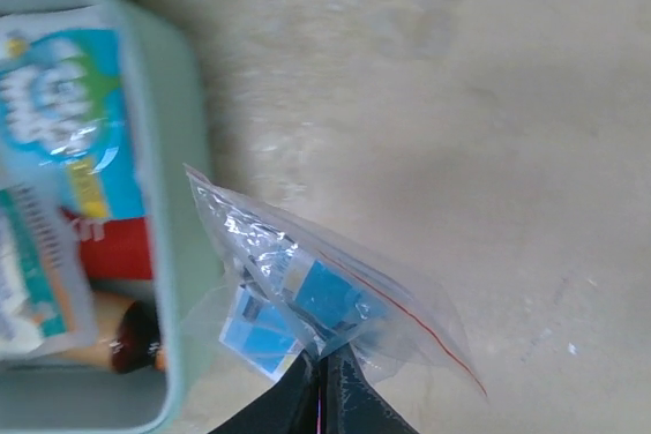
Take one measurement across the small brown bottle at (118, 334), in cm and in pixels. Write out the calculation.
Actual span ~ 4.1 cm
Edge pixels: (109, 369), (129, 298)
Span in the image = sqrt((129 - 109)**2 + (369 - 298)**2) = 74 px
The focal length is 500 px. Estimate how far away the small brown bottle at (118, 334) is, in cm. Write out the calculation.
Depth = focal length * actual span / span in the image = 500 * 4.1 / 74 = 27.7 cm
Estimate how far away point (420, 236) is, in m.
0.306
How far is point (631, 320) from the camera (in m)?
0.316
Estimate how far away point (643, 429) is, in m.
0.336
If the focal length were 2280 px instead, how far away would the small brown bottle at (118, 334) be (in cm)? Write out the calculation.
Depth = focal length * actual span / span in the image = 2280 * 4.1 / 74 = 126.3 cm
